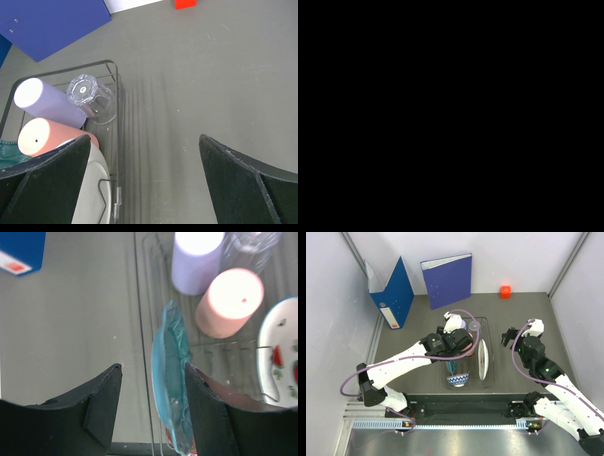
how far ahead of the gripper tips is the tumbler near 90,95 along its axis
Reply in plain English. About 16.3 centimetres.
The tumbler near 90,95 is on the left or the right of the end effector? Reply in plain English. Left, no doubt.
